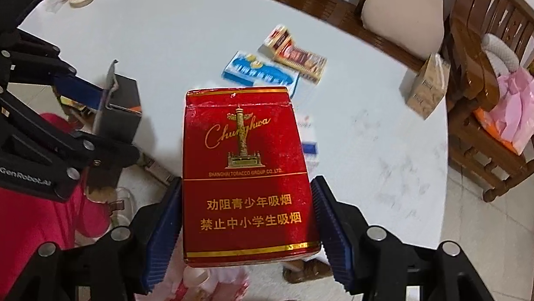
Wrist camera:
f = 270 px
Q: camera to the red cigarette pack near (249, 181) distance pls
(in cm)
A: About 10.9cm.
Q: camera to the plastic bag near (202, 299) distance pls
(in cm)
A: About 59.1cm.
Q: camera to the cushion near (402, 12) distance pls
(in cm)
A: About 98.2cm.
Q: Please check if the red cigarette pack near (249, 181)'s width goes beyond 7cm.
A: No.
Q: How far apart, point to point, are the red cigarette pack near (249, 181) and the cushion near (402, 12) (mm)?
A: About 1208mm.
